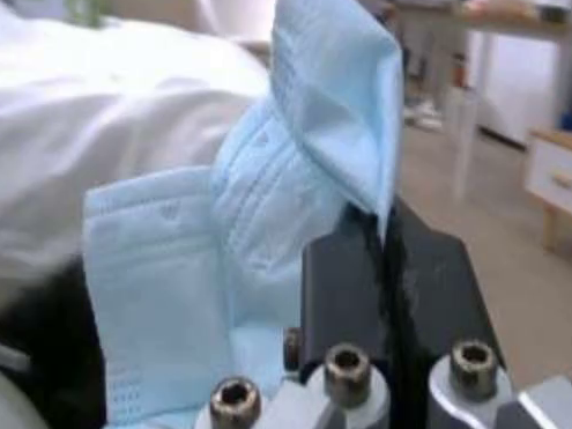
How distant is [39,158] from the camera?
66.2 centimetres

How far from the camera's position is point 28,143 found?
66.5cm

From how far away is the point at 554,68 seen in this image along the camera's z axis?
394.2 cm

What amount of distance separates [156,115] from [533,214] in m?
2.528

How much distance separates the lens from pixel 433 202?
2.845m

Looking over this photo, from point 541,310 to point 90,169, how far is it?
63.31 inches

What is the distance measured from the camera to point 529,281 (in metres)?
2.043

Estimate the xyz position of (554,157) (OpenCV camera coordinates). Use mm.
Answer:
(1126, -178, 2293)

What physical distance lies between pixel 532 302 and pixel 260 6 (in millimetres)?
2259

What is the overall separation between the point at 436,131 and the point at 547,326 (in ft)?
9.837

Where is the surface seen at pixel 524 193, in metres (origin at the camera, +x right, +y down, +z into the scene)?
(1.373, -0.090, 3.158)

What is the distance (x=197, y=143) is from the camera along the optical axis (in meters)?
0.720

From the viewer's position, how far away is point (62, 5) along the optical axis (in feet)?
5.155

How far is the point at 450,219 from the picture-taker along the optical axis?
2.583 metres

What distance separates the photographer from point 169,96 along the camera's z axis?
28.81 inches

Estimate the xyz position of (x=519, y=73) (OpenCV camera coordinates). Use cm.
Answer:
(182.6, -82.6, 429.3)
